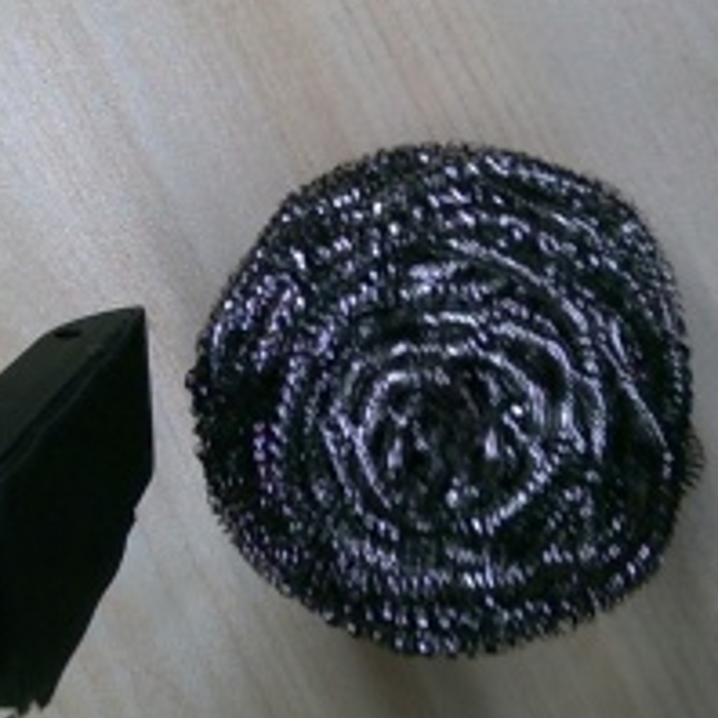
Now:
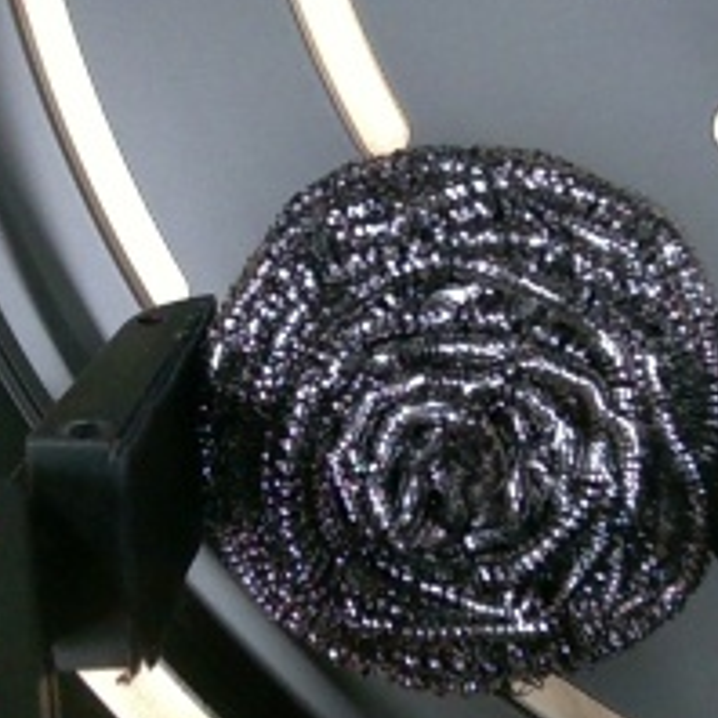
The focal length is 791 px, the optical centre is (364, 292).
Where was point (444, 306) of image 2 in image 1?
moved
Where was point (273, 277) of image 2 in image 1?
moved
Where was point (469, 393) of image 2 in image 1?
moved
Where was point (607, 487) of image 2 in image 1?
moved
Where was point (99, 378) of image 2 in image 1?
on the gripper
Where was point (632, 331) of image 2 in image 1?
moved
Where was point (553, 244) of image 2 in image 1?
moved
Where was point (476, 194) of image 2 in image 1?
moved
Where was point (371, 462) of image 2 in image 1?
moved
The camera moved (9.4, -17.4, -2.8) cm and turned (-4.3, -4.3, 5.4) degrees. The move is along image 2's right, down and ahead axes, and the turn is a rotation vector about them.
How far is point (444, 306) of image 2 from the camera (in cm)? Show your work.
Same point in image 1: it moved, so can't triangulate
Estimated depth ≈ 6.4 cm
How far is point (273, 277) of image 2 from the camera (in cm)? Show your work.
Same point in image 1: it moved, so can't triangulate
Estimated depth ≈ 6.9 cm
